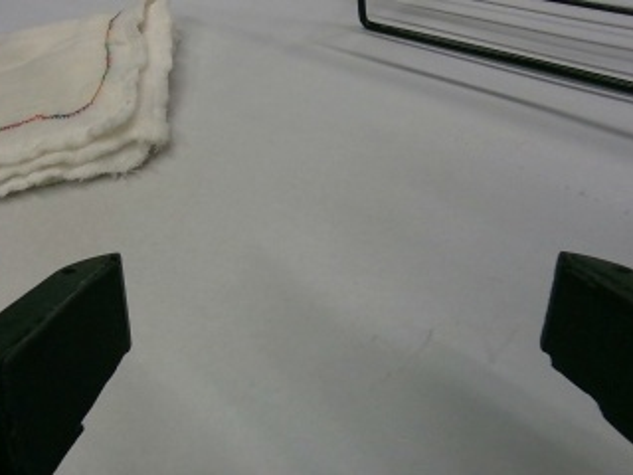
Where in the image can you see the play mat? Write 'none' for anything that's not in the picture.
none
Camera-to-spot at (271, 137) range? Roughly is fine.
approximately 20 cm
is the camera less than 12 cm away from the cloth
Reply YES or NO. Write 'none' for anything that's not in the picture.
NO
